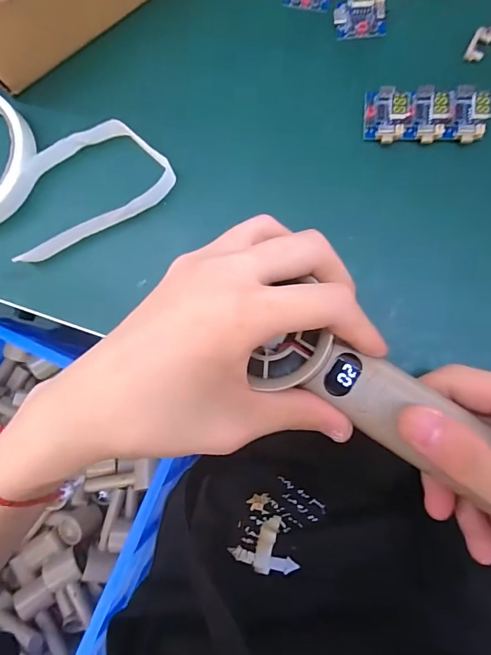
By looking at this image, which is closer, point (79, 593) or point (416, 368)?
point (416, 368)

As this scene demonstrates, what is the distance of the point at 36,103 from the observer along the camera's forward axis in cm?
27.4

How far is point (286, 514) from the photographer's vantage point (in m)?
0.313

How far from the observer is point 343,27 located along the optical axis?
0.816ft

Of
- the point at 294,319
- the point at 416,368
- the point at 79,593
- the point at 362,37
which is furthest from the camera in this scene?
the point at 79,593

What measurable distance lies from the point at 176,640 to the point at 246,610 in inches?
2.74

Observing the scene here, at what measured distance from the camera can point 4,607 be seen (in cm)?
75.1

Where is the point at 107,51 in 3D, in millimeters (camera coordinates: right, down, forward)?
(-89, -178, 267)

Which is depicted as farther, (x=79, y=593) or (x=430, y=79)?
(x=79, y=593)

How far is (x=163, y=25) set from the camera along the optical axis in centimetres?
26.4

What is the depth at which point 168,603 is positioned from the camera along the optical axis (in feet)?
1.129

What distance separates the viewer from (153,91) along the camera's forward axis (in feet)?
0.852

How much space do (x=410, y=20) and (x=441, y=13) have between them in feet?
0.059

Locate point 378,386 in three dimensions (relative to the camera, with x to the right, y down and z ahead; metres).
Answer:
(0.060, 0.026, 0.186)

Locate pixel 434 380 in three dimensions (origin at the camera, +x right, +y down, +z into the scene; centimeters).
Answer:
(9.1, 2.5, 19.9)

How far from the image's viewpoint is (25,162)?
0.845ft

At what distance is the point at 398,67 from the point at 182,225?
162mm

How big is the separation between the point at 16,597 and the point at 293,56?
3.012 ft

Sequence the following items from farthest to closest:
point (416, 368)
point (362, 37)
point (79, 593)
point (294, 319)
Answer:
point (79, 593)
point (362, 37)
point (416, 368)
point (294, 319)

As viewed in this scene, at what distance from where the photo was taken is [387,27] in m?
0.249

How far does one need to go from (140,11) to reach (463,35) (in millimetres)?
200

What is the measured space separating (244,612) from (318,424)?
0.209m

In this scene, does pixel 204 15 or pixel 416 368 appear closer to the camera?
pixel 416 368
